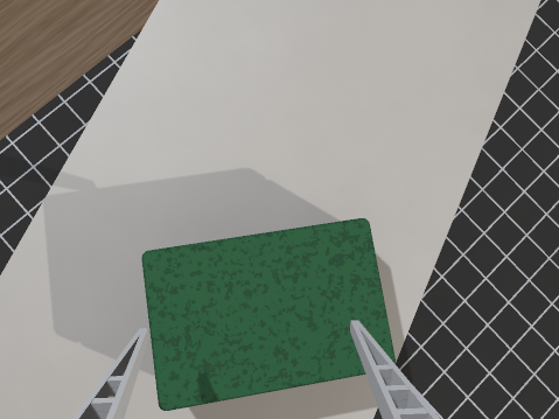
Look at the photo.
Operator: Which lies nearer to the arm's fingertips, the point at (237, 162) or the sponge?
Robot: the sponge
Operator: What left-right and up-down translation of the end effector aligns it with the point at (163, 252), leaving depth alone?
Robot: left 0.038 metres and up 0.010 metres
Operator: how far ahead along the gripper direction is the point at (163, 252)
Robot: 0.042 metres
